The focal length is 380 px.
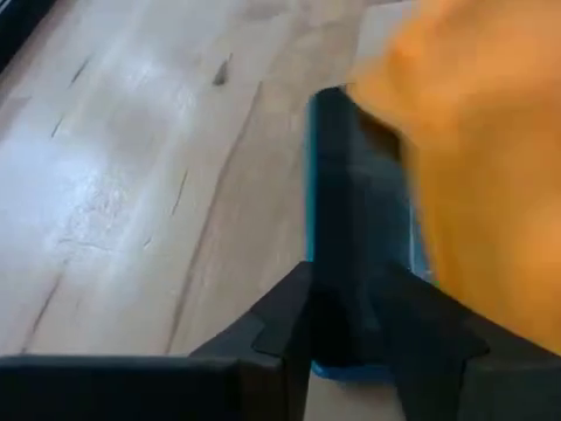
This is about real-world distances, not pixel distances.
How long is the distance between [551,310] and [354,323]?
0.04 m

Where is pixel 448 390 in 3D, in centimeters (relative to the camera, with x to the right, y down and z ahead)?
(2.8, 3.0, 6.2)

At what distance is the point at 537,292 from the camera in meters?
0.08

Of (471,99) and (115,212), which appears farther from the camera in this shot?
(115,212)

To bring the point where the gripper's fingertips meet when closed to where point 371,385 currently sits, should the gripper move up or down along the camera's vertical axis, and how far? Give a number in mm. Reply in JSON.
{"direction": "down", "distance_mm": 20}

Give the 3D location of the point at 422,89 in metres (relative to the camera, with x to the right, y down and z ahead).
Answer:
(0.043, -0.036, 0.111)

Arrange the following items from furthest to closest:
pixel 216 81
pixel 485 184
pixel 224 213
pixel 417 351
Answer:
pixel 216 81 → pixel 224 213 → pixel 485 184 → pixel 417 351

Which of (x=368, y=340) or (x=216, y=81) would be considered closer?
(x=368, y=340)

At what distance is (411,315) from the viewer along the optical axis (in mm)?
75

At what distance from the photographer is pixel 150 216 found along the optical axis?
0.13m

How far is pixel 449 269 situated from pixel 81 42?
19.1 centimetres

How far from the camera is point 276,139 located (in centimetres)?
12.4

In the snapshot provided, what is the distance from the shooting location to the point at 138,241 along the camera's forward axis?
5.00 inches

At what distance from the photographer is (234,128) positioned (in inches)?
5.20

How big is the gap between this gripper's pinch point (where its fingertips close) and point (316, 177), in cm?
3.1

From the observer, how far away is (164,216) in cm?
12.8

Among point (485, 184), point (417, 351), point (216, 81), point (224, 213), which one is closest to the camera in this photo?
point (417, 351)

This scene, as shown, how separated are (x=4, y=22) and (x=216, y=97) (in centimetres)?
15.4

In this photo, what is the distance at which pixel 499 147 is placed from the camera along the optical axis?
96 mm

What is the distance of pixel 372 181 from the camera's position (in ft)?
0.34

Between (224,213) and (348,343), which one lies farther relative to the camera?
(224,213)

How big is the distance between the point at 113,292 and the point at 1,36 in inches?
6.81

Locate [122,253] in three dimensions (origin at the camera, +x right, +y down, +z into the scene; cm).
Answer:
(-5.1, 1.4, 12.8)

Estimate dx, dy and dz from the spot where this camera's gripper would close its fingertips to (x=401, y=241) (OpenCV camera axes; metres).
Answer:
(0.012, -0.012, -0.012)

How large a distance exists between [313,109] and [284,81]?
1.9cm

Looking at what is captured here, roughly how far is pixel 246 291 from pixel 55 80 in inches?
5.72

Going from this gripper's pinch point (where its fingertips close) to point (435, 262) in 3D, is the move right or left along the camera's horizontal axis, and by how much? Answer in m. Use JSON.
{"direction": "right", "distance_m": 0.020}
